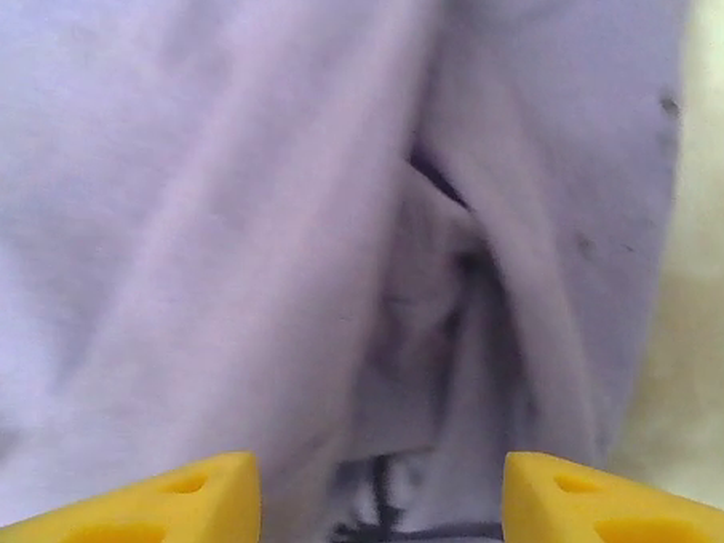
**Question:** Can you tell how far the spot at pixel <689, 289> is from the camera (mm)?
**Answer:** approx. 160 millimeters

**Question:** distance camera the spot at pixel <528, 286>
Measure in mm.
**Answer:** approx. 140 millimeters

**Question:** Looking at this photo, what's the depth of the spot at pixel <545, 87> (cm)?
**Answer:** approx. 16.4 centimeters

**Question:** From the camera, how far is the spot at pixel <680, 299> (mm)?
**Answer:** approx. 161 millimeters

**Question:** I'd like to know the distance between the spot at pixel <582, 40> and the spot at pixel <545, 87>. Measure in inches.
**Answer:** approx. 0.7 inches

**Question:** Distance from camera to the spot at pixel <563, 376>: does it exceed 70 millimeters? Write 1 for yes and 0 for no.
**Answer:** 1

